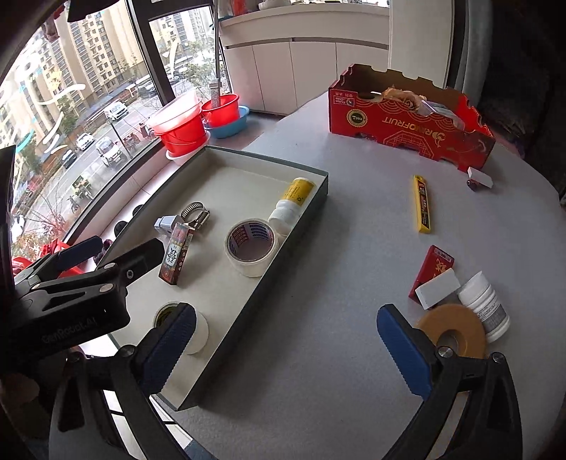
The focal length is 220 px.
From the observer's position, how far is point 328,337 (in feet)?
0.59

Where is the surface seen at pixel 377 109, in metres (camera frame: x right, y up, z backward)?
(0.141, 0.204, -0.270)

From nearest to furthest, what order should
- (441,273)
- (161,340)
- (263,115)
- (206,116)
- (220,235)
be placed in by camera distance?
(161,340) < (441,273) < (220,235) < (206,116) < (263,115)

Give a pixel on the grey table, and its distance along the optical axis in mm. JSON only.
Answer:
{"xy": [353, 247], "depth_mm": 225}

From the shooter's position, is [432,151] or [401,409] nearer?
[401,409]

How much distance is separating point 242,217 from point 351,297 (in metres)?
0.15

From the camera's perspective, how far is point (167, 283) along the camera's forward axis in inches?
8.66

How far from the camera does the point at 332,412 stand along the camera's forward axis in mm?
142

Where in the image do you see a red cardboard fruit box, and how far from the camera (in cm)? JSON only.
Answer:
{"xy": [406, 122], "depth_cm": 26.2}

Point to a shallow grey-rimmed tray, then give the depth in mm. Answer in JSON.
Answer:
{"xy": [311, 198], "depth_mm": 218}

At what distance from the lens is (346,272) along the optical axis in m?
0.21

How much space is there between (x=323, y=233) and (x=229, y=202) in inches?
4.95

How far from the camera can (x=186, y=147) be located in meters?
1.14

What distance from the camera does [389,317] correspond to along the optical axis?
3.71 inches

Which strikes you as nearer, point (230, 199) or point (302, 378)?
point (302, 378)

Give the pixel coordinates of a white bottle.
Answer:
[485, 304]

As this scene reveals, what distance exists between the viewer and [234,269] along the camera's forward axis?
0.22m

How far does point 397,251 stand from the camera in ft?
0.71

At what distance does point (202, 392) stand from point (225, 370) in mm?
32

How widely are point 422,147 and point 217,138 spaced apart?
1437 millimetres

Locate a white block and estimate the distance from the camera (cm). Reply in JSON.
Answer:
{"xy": [437, 288], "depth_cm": 16.7}

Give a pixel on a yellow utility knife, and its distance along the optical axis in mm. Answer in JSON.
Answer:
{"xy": [421, 203], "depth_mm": 234}

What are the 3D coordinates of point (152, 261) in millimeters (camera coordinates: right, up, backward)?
(-83, -12, -118)
